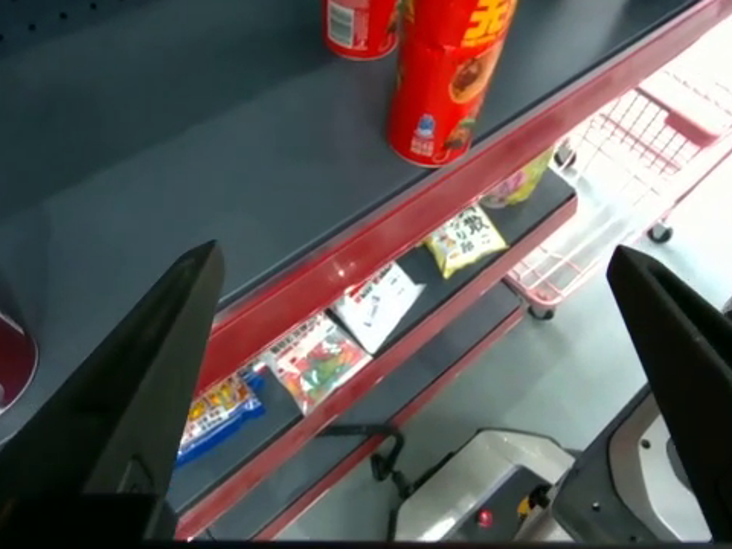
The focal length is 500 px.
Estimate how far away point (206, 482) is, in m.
0.628
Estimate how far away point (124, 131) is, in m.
0.366
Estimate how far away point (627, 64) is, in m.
0.468
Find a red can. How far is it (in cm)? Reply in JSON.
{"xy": [455, 29], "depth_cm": 28.0}
